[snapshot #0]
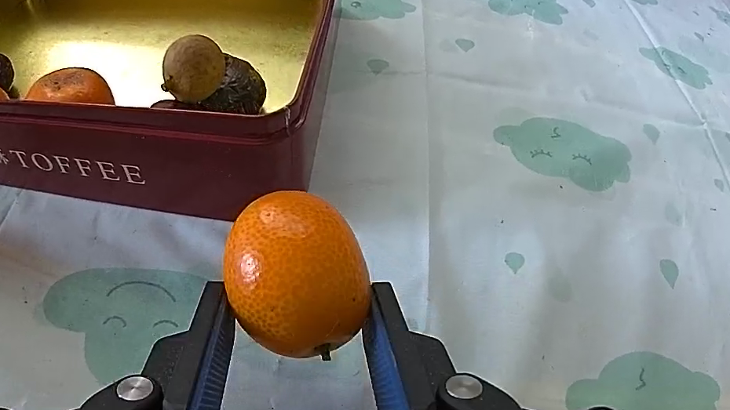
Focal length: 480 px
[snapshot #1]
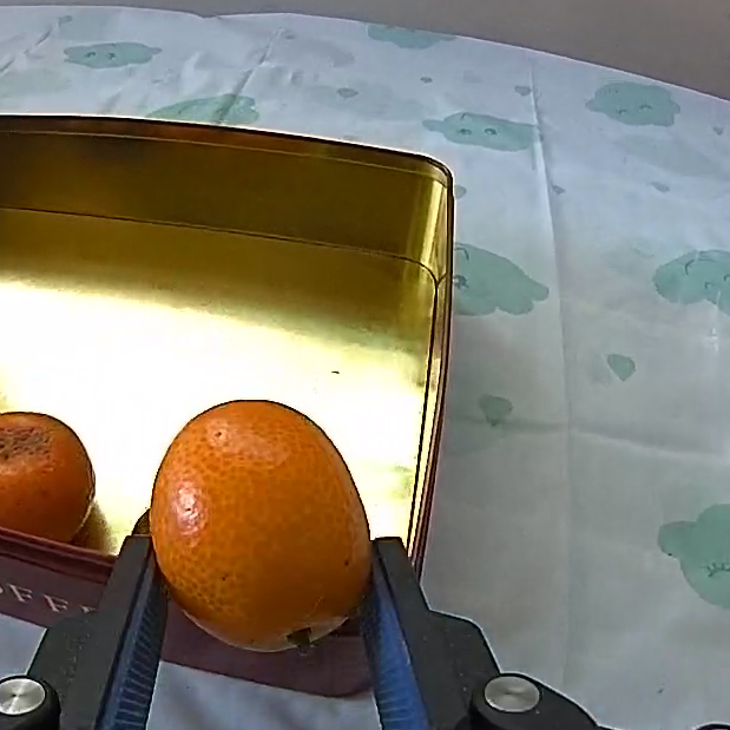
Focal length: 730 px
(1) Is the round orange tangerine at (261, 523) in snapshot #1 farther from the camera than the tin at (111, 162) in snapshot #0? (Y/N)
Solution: N
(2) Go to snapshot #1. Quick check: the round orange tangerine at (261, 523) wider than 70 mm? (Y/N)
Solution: N
